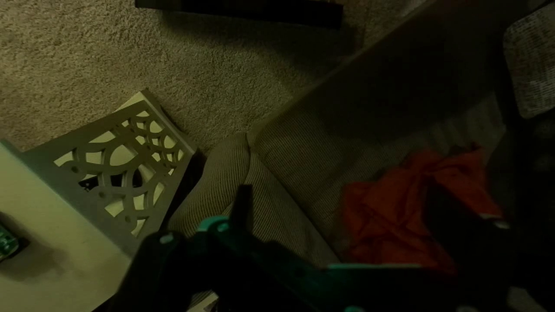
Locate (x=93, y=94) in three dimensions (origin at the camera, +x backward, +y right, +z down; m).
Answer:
(-1.089, -0.639, -0.216)

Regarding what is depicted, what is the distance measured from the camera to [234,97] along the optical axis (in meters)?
1.151

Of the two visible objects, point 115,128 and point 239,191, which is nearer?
point 239,191

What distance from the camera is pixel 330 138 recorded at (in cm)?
80.1

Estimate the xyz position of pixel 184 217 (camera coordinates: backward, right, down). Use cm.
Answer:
(-63.8, -19.2, 12.0)

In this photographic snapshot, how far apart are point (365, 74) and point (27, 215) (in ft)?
2.275

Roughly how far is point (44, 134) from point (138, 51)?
0.447 meters

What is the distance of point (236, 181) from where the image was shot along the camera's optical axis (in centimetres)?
71.8

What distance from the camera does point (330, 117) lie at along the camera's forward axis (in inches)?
30.96

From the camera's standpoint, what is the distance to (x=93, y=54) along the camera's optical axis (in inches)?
41.36

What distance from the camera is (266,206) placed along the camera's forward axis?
678mm

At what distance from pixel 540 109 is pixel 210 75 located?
93.2cm

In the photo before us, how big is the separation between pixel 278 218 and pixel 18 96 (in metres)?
1.009

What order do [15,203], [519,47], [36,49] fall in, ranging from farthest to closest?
[36,49], [519,47], [15,203]

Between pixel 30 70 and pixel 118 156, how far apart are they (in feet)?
2.177

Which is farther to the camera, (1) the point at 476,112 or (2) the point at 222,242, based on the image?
(1) the point at 476,112

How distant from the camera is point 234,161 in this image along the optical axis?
2.608 ft

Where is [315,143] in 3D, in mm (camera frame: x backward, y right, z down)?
(-799, 88, -36)

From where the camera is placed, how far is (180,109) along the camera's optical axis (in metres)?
1.137

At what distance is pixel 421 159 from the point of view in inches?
32.08

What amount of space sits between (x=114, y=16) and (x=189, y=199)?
713 mm

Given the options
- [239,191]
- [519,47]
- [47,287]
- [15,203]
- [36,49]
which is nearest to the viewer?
[239,191]

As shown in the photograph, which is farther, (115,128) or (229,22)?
(229,22)
